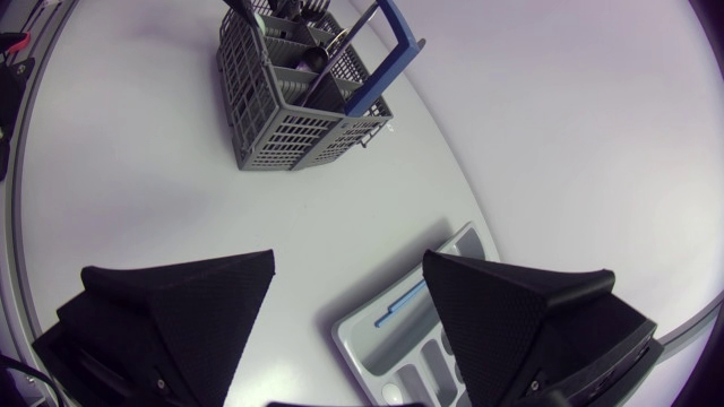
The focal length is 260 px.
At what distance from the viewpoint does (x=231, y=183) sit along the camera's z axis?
10.15 inches

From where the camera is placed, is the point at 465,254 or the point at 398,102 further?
the point at 398,102

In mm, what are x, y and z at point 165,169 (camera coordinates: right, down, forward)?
(-190, -22, 213)

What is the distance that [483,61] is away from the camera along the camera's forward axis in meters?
0.589

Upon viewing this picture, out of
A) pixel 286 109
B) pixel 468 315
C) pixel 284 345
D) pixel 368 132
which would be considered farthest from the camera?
pixel 368 132

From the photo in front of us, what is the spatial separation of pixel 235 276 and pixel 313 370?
0.220m

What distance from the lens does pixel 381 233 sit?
0.373 meters

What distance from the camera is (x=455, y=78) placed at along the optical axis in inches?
25.94

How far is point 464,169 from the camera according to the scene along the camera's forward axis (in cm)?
70.3

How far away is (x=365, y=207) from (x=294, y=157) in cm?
13.8

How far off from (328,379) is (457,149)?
67.2cm

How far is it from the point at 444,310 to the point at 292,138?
0.675 ft

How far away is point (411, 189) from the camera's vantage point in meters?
0.474

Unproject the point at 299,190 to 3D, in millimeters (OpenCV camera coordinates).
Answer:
(-64, 0, 313)

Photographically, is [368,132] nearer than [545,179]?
Yes

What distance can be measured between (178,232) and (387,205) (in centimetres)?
30.3

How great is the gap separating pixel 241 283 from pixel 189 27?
0.430m

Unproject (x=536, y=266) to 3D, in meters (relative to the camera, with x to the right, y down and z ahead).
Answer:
(0.542, 0.222, 0.587)

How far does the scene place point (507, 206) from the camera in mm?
633

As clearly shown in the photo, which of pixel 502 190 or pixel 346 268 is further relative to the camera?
pixel 502 190

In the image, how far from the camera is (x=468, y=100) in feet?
2.130

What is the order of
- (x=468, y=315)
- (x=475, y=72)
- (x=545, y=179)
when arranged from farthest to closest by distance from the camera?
(x=475, y=72) → (x=545, y=179) → (x=468, y=315)

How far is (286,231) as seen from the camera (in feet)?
0.915
